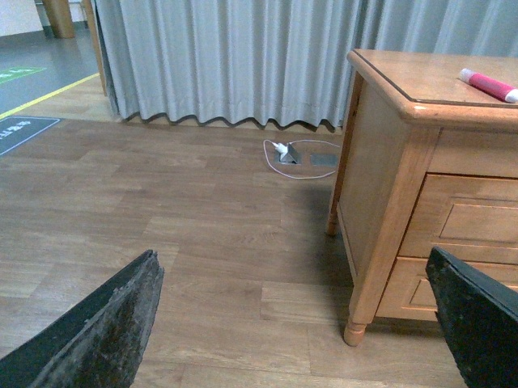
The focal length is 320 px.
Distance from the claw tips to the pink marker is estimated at forty-three centimetres.
